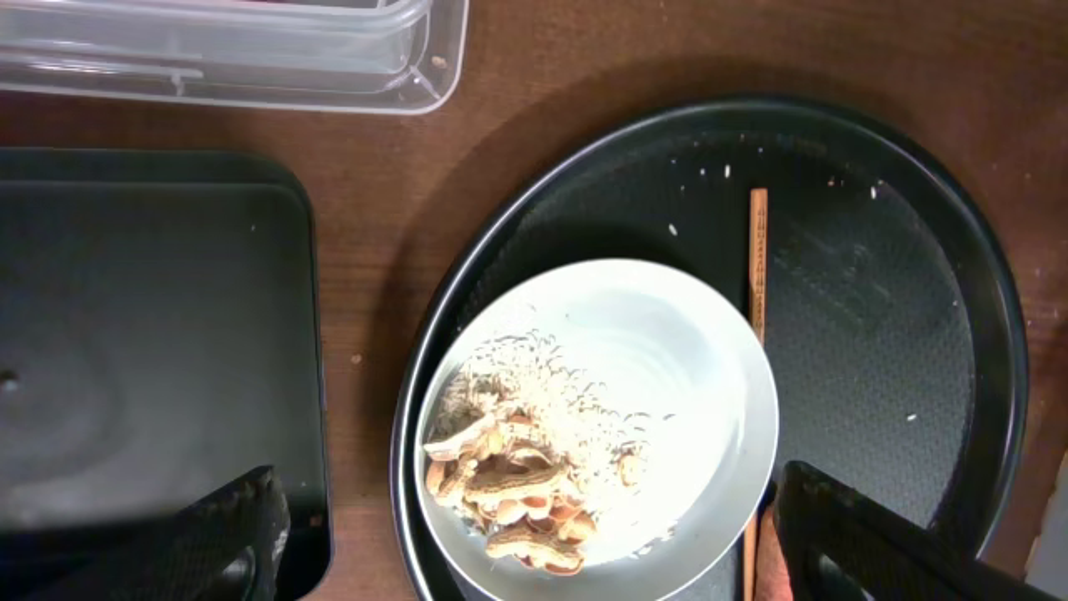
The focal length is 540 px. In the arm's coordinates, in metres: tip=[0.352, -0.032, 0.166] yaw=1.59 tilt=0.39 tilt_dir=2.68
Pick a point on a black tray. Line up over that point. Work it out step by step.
Black tray: pixel (898, 349)
Going straight down, the gripper lands at: (469, 336)
Offset right in the picture ≈ 0.253 m
Offset up in the picture ≈ -0.018 m
Picture right, in the arm's axes = (cos(yaw), sin(yaw)) = (cos(1.59), sin(1.59)) = (-0.019, 1.000)
Picture up, in the arm's axes = (-sin(yaw), cos(yaw)) = (-1.000, -0.019)
Move = offset right * picture right + offset up * picture up = 0.253 * (-0.019, 1.000) + (-0.018) * (-1.000, -0.019) = (0.013, 0.253) m
Goal = tip + move = (0.352, -0.032) + (0.013, 0.253) = (0.365, 0.221) m
Distance to move = sqrt(0.013^2 + 0.253^2) = 0.253 m
Lined up before the move (within 0.02 m)? 0.253 >= 0.02, so no
